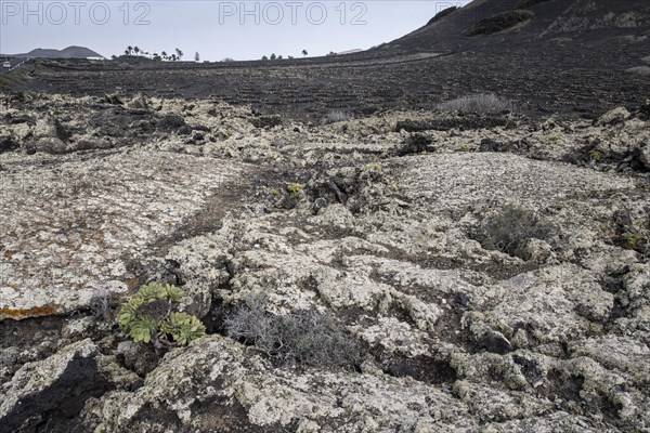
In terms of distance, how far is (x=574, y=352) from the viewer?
348 centimetres

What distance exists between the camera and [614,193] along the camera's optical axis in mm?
6383

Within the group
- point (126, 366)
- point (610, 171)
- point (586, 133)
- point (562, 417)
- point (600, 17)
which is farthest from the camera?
point (600, 17)

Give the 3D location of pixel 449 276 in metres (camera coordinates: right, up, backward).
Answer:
(1.31, -0.63, -4.54)

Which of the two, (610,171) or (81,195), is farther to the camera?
(610,171)

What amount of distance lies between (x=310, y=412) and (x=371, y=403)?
41cm

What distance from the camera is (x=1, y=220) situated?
4824 millimetres

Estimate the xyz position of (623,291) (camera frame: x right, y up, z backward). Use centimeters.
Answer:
(287, -72, -414)

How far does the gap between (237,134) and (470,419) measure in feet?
32.1

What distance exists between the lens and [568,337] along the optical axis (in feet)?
12.1

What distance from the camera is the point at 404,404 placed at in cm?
286

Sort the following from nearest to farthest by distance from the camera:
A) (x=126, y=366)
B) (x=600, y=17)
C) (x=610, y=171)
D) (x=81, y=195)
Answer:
1. (x=126, y=366)
2. (x=81, y=195)
3. (x=610, y=171)
4. (x=600, y=17)

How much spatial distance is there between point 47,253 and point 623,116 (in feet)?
43.6

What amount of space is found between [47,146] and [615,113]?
1472 centimetres

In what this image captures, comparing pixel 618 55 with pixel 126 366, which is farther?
pixel 618 55

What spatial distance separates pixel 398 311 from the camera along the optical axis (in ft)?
13.2

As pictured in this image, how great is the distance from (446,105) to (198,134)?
11379mm

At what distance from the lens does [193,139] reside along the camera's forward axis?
10406 millimetres

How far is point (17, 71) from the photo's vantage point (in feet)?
126

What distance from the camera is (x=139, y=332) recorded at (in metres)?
3.41

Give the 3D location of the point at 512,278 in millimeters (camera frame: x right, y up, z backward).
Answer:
(1974, -654, -4523)

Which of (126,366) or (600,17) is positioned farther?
(600,17)

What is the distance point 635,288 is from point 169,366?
4.20 meters
